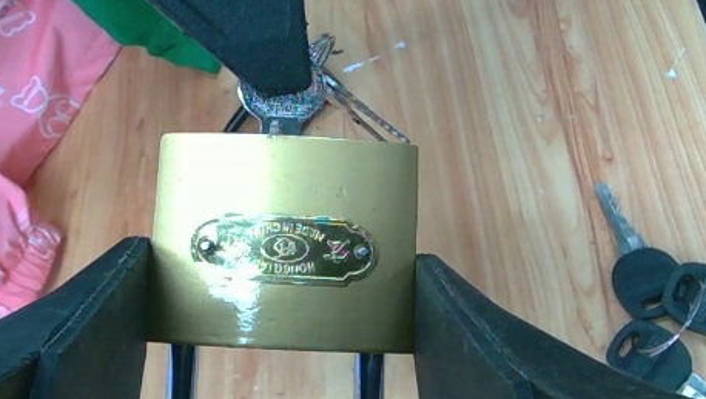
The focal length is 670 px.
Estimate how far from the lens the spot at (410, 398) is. about 12.8 inches
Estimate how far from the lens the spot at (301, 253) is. about 5.3 inches
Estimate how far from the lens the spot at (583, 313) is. about 11.7 inches
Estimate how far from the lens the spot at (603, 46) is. about 13.1 inches
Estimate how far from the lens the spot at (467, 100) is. about 14.2 inches
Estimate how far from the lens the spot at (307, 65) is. about 5.7 inches
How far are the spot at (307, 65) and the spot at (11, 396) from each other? about 3.8 inches
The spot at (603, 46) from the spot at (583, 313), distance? about 5.1 inches
